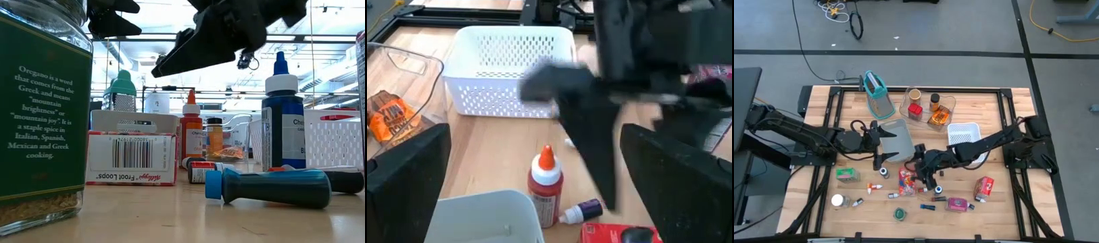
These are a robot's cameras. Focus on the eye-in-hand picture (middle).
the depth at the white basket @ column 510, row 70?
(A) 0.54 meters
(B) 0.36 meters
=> A
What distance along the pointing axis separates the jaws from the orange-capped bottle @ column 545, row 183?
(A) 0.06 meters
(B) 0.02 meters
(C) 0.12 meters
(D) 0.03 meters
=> C
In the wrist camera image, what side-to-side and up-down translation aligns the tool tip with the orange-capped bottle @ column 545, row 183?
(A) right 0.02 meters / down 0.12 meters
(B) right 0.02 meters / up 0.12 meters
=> A
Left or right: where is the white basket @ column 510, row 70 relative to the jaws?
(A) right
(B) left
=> B
